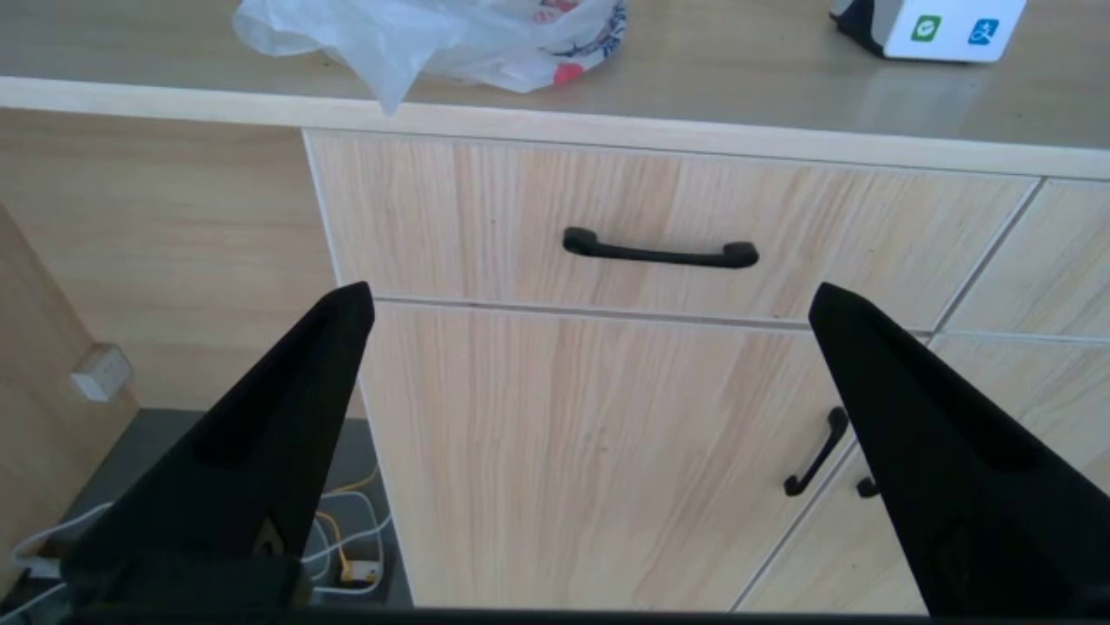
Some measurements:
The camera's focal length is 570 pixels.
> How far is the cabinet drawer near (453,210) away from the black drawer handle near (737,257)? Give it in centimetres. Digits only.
18.8
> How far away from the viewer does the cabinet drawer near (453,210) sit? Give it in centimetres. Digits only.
37.2
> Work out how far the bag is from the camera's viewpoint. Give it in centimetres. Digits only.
30.8
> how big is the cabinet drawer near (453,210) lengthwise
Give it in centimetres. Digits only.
42.1
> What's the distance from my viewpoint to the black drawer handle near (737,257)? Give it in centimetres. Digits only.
36.8
